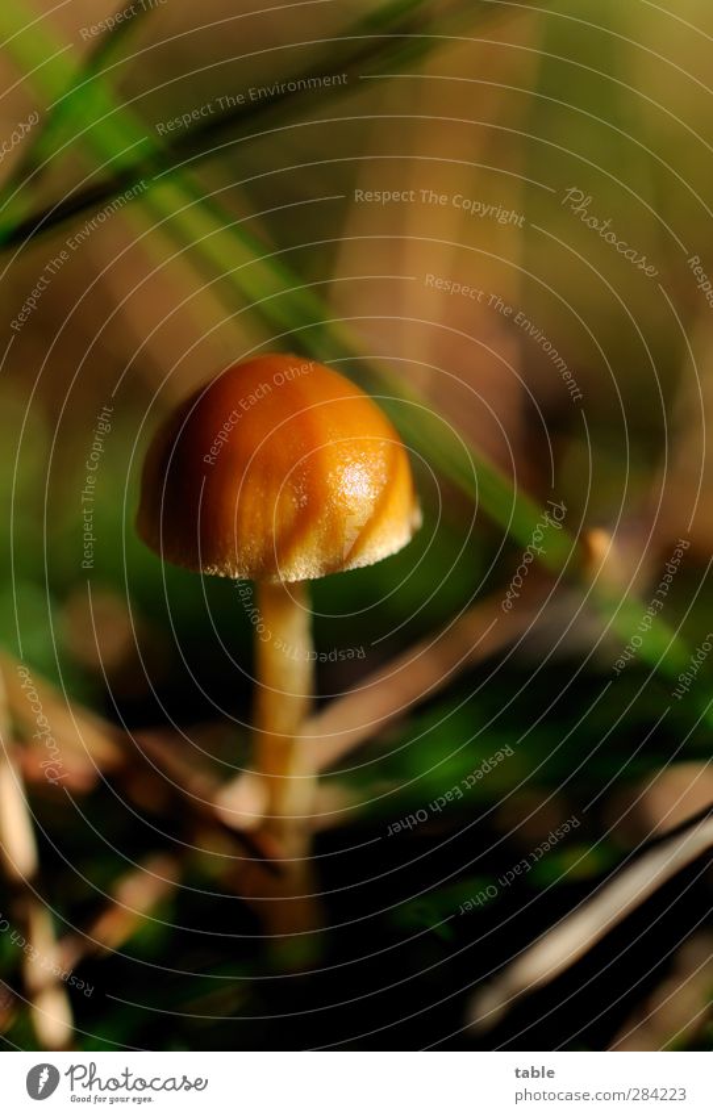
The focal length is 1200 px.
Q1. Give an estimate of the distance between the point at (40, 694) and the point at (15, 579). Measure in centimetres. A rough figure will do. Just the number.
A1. 1

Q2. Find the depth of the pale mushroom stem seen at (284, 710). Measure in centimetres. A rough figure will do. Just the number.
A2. 8

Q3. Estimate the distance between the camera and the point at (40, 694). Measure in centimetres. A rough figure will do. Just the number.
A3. 8

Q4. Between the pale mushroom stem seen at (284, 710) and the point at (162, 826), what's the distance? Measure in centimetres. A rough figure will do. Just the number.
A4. 1

